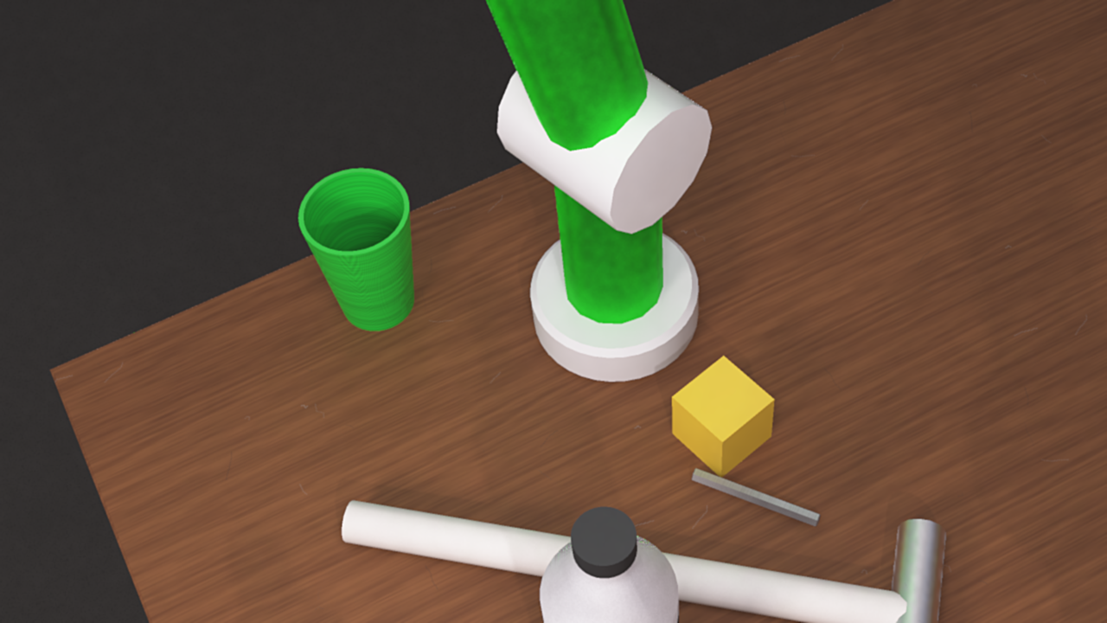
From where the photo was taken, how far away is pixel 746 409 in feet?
3.06

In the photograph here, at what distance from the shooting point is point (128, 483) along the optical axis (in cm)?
98.2

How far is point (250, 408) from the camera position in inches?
39.65

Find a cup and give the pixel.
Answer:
(361, 224)

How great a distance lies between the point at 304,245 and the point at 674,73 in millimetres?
564

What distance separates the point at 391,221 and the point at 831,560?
1.137 feet

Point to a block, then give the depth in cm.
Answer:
[722,416], 93.0 cm

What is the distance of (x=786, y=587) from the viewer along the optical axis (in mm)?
883

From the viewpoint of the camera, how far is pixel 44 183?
7.094 ft

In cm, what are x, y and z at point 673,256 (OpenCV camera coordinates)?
(7.6, -3.5, 101.0)

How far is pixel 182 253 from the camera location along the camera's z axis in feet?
6.80

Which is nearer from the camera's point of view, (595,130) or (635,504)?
(595,130)

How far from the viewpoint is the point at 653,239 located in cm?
93.4

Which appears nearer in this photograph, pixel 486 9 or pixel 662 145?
pixel 662 145

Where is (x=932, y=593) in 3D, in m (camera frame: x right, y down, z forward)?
(0.210, 0.156, 0.877)

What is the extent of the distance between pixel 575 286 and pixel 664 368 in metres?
0.08

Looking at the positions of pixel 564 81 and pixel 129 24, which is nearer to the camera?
pixel 564 81

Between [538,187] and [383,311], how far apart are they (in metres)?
0.15

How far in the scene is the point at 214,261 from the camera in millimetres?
2063
